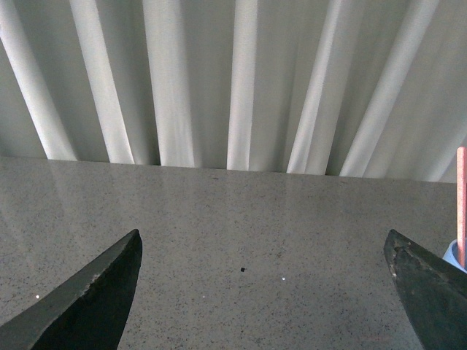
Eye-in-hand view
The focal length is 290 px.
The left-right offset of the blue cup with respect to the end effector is 23.6 cm right.
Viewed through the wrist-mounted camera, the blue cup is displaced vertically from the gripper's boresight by 16.6 cm down.
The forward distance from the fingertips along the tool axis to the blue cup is 15.9 cm.
